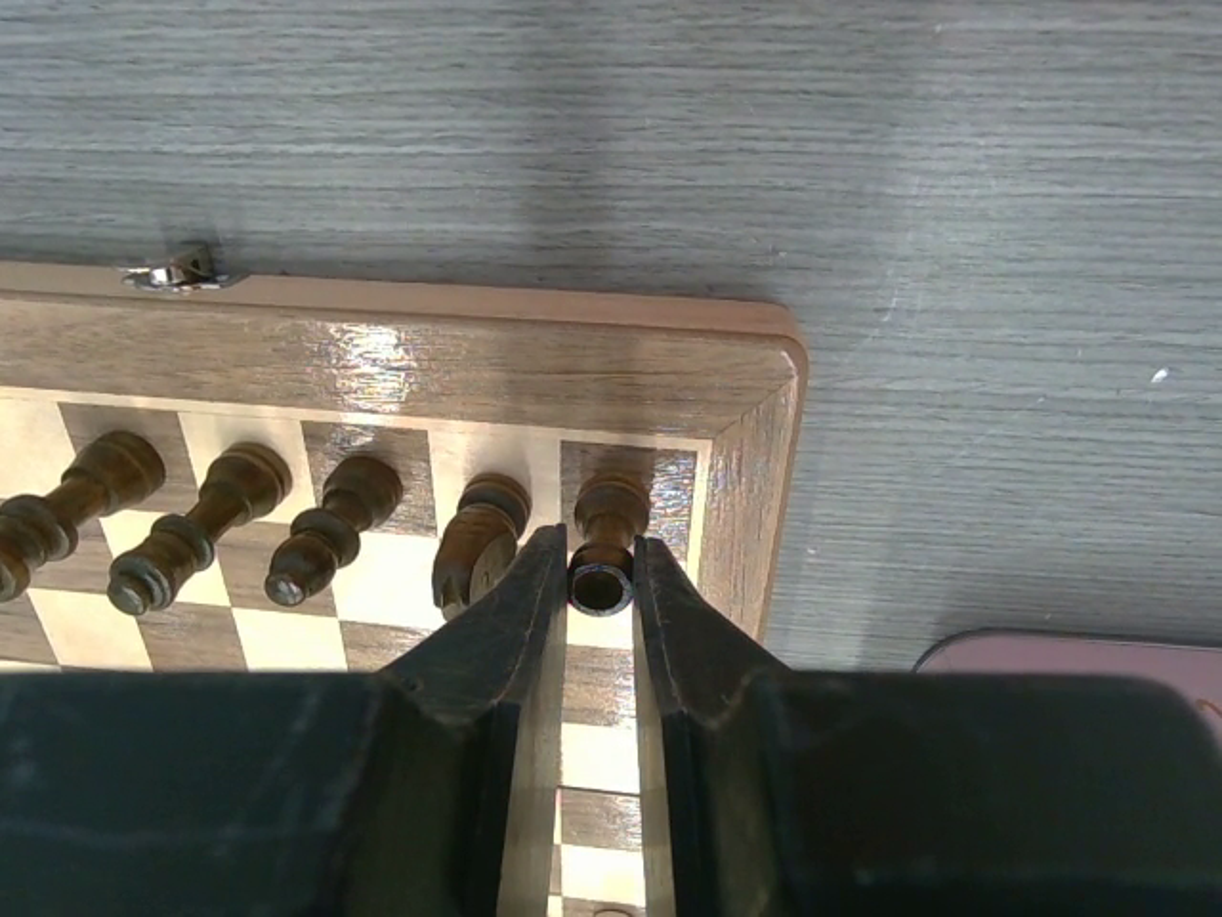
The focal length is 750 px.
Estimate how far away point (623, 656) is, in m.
0.196
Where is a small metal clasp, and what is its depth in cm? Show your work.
Pixel: (188, 272)
Edge pixels: (124, 276), (215, 265)
Size in pixels = √((215 − 124)² + (276 − 265)²) = 92 px
Real size ≈ 2.0 cm
Distance = focal length × real size / size in pixels = 750 × 2.0 / 92 = 16.3 cm
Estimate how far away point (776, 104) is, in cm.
15.3
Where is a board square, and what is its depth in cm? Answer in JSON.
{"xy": [329, 440], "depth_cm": 17.4}
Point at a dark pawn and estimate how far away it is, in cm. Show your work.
Pixel: (363, 491)
Edge pixels: (304, 512), (356, 554)
Size in pixels = √((356 − 304)² + (554 − 512)²) = 67 px
Real size ≈ 1.4 cm
Distance = focal length × real size / size in pixels = 750 × 1.4 / 67 = 15.7 cm
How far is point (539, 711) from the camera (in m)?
0.078
